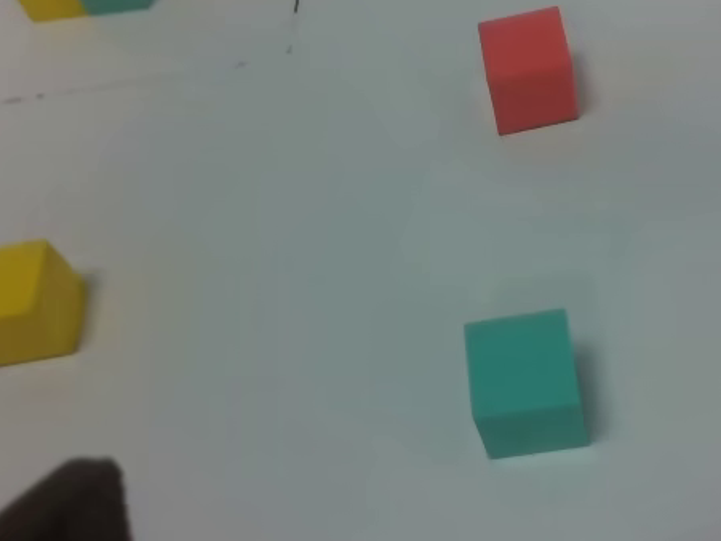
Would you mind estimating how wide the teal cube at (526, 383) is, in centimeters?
4.0
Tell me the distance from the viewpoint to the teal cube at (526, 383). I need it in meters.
0.349
